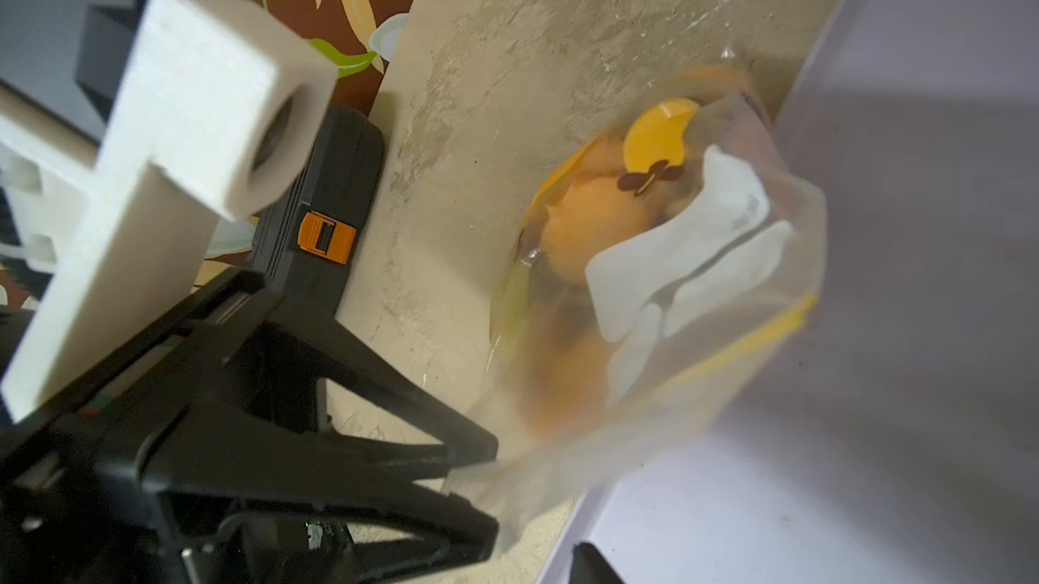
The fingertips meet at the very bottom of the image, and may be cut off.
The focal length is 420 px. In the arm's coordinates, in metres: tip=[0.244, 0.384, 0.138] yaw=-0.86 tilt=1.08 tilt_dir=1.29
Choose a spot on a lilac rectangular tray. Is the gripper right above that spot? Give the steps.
Lilac rectangular tray: at (835, 551)
Going straight down, the gripper lands at: (672, 538)
Offset right in the picture: about 0.052 m
Offset up in the picture: about 0.000 m
Picture right, in the arm's axes = (cos(yaw), sin(yaw)) = (cos(-0.86), sin(-0.86)) = (0.652, -0.758)
Picture up, in the arm's axes = (-sin(yaw), cos(yaw)) = (0.758, 0.652)
Move = offset right * picture right + offset up * picture up = 0.052 * (0.652, -0.758) + 0.000 * (0.758, 0.652) = (0.034, -0.039) m
Goal = tip + move = (0.244, 0.384) + (0.034, -0.039) = (0.278, 0.345) m
Distance to move = sqrt(0.034^2 + (-0.039)^2) = 0.052 m
Lined up (within 0.02 m)? 0.052 >= 0.02, so no
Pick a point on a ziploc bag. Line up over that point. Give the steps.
Ziploc bag: at (660, 285)
Going straight down, the gripper lands at: (672, 538)
Offset right in the picture: about 0.037 m, ignoring height (the point only appears left of the landing spot because of the viewpoint)
Offset up in the picture: about 0.069 m
Picture right, in the arm's axes = (cos(yaw), sin(yaw)) = (cos(-0.86), sin(-0.86)) = (0.652, -0.758)
Picture up, in the arm's axes = (-sin(yaw), cos(yaw)) = (0.758, 0.652)
Move = offset right * picture right + offset up * picture up = 0.037 * (0.652, -0.758) + 0.069 * (0.758, 0.652) = (0.076, 0.017) m
Goal = tip + move = (0.244, 0.384) + (0.076, 0.017) = (0.320, 0.401) m
Distance to move = sqrt(0.076^2 + 0.017^2) = 0.078 m
Already lined up (within 0.02 m)? 0.078 >= 0.02, so no
